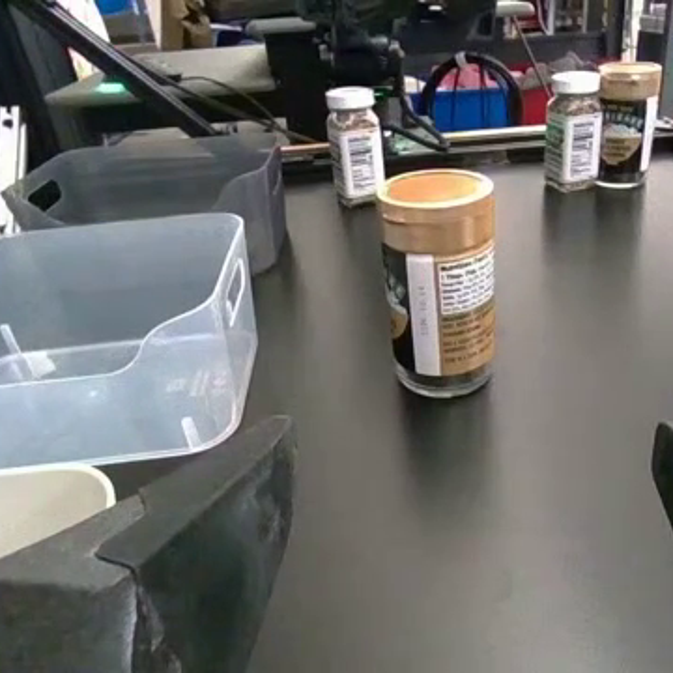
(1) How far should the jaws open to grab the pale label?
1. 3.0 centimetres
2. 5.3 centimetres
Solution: 2. 5.3 centimetres
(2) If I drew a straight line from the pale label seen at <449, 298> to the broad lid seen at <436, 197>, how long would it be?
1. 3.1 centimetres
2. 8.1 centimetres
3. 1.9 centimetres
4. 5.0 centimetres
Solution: 4. 5.0 centimetres
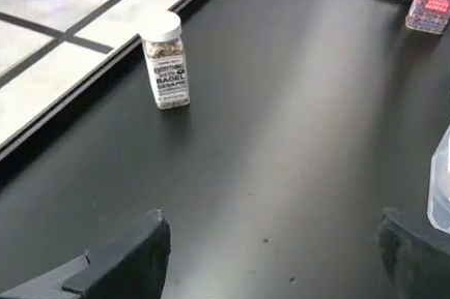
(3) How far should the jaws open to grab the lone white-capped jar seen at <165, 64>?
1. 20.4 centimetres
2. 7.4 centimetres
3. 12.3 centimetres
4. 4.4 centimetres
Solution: 4. 4.4 centimetres
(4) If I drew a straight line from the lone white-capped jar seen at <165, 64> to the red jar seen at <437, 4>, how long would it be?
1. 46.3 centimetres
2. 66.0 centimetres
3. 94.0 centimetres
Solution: 1. 46.3 centimetres
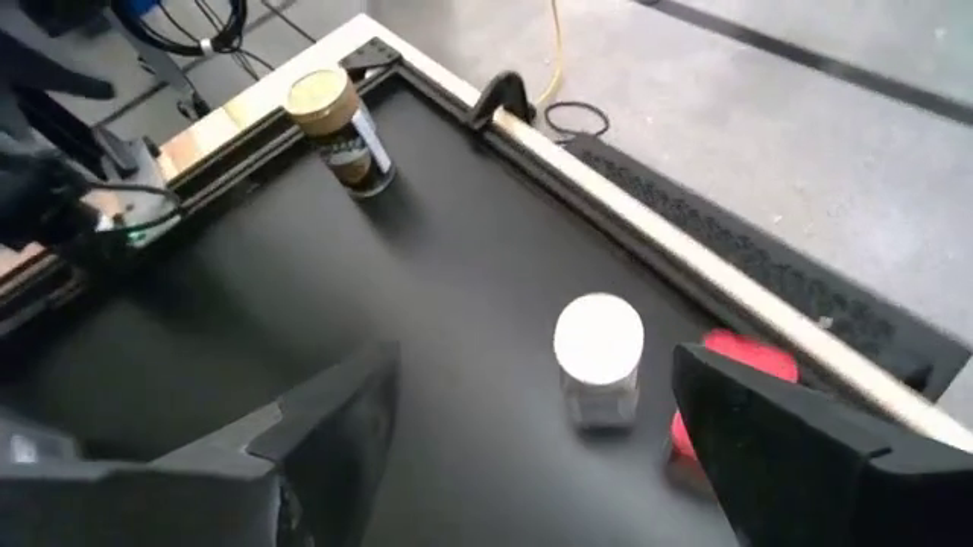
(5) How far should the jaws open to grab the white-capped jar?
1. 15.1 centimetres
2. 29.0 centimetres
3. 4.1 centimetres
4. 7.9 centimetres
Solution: 3. 4.1 centimetres
